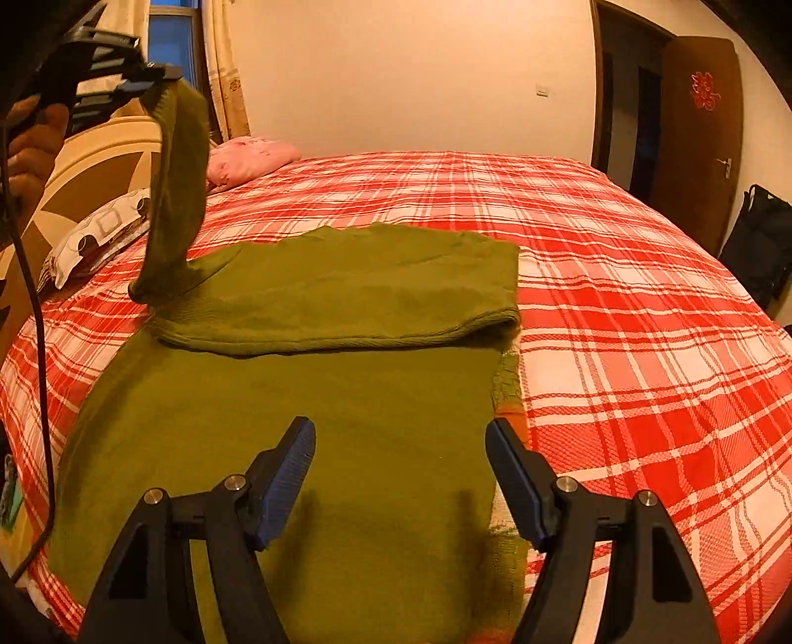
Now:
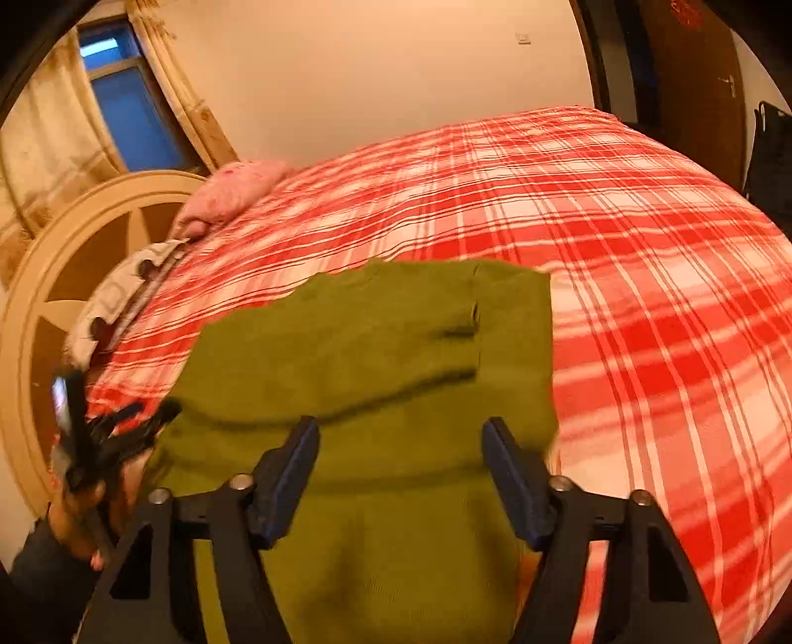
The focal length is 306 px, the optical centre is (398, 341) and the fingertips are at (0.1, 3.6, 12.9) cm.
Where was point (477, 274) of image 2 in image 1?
[463, 239]
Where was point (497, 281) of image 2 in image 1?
[478, 243]
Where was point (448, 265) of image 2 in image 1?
[440, 231]
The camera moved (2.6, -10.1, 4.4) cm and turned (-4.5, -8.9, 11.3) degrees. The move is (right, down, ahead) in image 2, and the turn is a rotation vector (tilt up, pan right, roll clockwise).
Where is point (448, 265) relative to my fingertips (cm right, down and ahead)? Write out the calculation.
Match in image 1: (440, 231)
Lens distortion: too large to triangulate
Depth by eye ~ 29.4 cm
Right of the camera ~ 5.0 cm
Down from the camera ~ -7.5 cm
From the fingertips = (right, down, depth) - fingertips = (5.0, -7.5, 29.4) - (0.1, 3.6, 12.9) = (4.9, -11.1, 16.5) cm
Between the fingers? no
